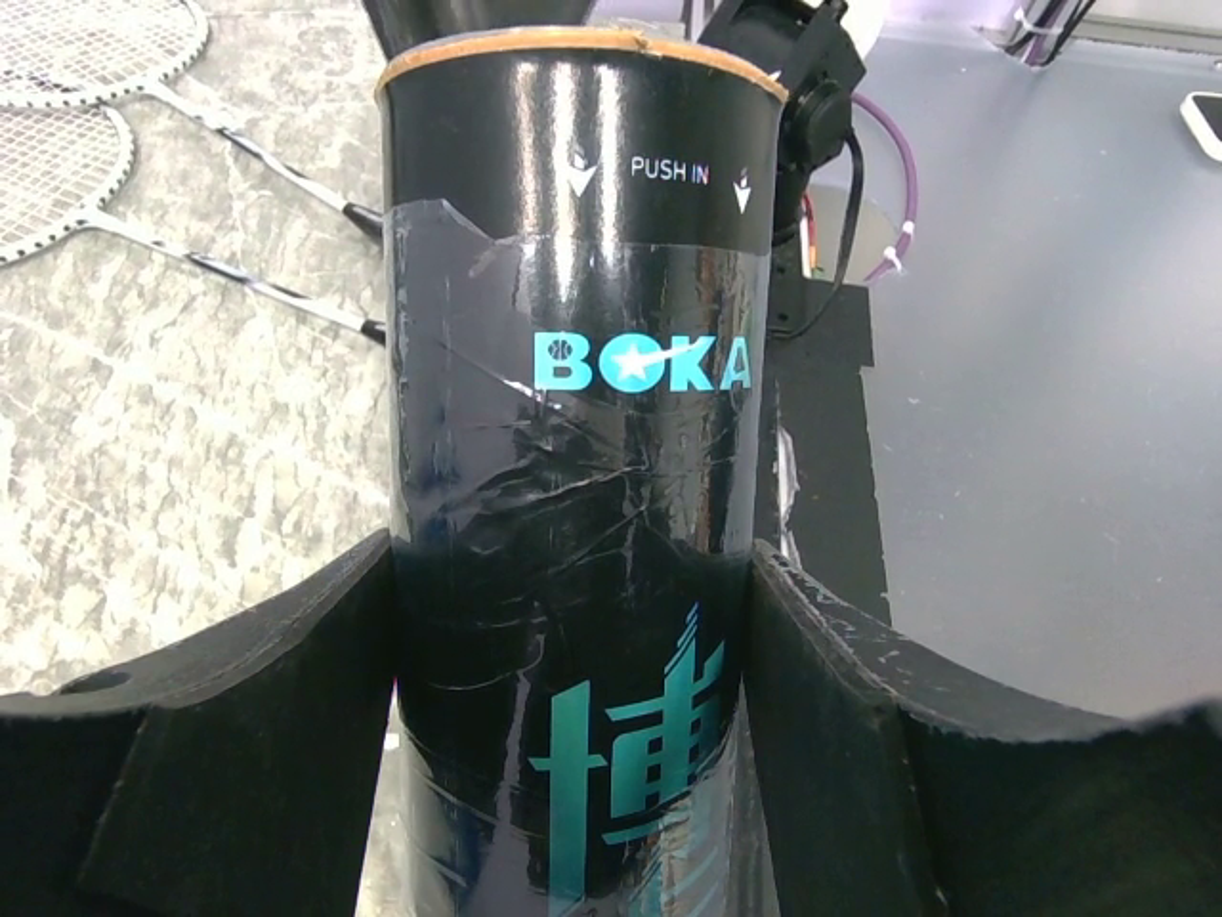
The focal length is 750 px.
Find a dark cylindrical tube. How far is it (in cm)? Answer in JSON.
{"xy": [583, 172], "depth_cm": 9.4}
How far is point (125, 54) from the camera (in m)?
0.569
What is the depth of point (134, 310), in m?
0.445
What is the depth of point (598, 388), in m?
0.099
